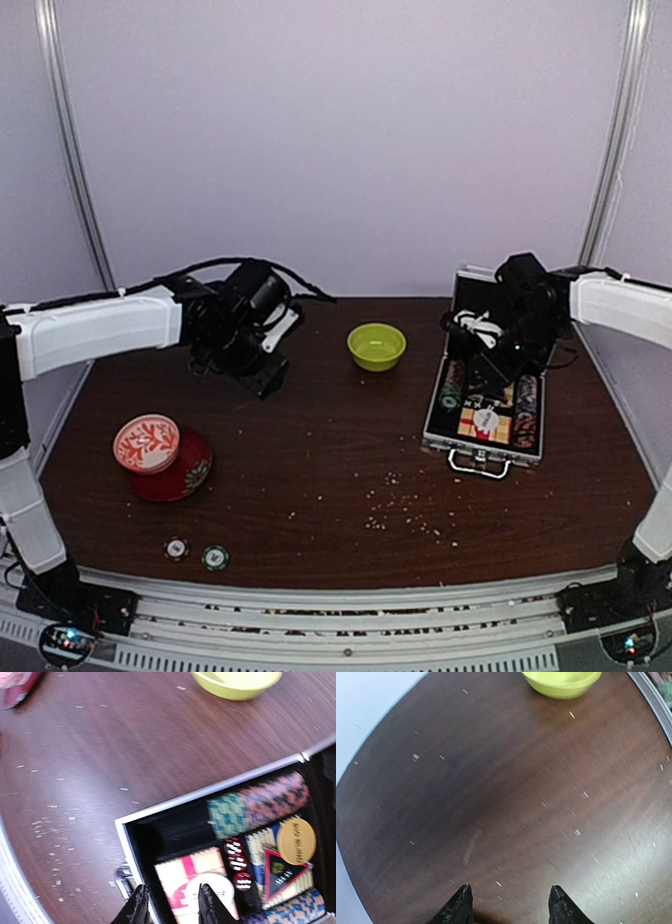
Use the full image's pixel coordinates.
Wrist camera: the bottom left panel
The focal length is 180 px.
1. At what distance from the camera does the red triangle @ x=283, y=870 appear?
~14.0 cm
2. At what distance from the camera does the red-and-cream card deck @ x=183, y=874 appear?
~16.7 cm
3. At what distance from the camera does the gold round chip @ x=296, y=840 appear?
~14.1 cm
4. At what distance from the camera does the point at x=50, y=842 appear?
~22.6 cm
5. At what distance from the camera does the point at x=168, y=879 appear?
~17.0 cm
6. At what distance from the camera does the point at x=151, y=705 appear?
~21.1 cm
